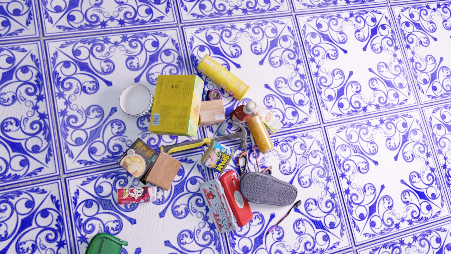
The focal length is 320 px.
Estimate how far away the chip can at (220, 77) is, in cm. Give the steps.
Edges: (200, 61), (245, 94)
Actual size parallel to the image plane ≈ 21.4 cm
Apparent size = √((245 - 200)² + (94 - 61)²) = 56 px
Depth = focal length · actual size / apparent size = 320 · 21.4 / 56 = 122.3 cm
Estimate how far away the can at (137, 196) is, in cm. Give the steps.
Edges: (116, 196), (156, 193)
Actual size parallel to the image plane ≈ 13.6 cm
Apparent size = √((156 - 116)² + (196 - 193)²) = 40 px
Depth = focal length · actual size / apparent size = 320 · 13.6 / 40 = 108.8 cm
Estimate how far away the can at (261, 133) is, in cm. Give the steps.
Edges: (251, 116), (268, 152)
Actual size parallel to the image plane ≈ 15.1 cm
Apparent size = √((268 - 251)² + (152 - 116)²) = 40 px
Depth = focal length · actual size / apparent size = 320 · 15.1 / 40 = 120.8 cm
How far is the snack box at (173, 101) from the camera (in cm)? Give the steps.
Edges: (177, 74), (176, 135)
Actual size parallel to the image plane ≈ 21.3 cm
Apparent size = √((177 - 176)² + (135 - 74)²) = 61 px
Depth = focal length · actual size / apparent size = 320 · 21.3 / 61 = 111.7 cm
